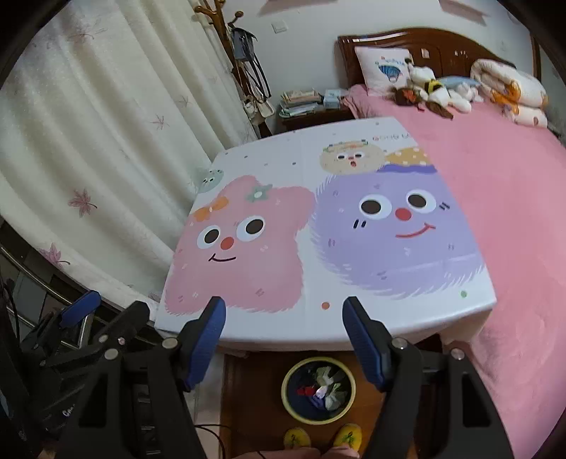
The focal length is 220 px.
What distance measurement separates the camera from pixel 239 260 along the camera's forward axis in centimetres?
42.3

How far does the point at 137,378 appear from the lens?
0.207 ft

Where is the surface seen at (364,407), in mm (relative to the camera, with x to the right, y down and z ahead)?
(330, 671, 648)

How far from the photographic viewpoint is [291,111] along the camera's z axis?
1184mm

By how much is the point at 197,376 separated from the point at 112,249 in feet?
1.541

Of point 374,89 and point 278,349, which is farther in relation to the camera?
point 374,89

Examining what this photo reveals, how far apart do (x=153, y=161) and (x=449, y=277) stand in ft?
2.404

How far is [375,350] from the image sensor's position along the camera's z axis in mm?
75

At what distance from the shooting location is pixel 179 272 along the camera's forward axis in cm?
46.0

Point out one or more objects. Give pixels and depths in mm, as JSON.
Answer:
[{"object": "table", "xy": [331, 323], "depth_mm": 300}, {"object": "round yellow-rimmed trash bin", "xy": [318, 394], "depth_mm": 652}]

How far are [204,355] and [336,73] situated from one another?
1.728 meters

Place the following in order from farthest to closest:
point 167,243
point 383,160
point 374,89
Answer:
point 374,89
point 167,243
point 383,160

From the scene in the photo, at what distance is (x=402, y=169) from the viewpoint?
0.431 meters

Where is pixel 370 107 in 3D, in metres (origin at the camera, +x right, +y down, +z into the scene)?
(0.470, -0.741, 0.940)

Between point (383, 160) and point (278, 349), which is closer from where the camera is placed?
point (278, 349)

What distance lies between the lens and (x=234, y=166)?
656 millimetres

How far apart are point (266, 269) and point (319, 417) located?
0.614 meters

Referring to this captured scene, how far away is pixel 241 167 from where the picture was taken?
634mm
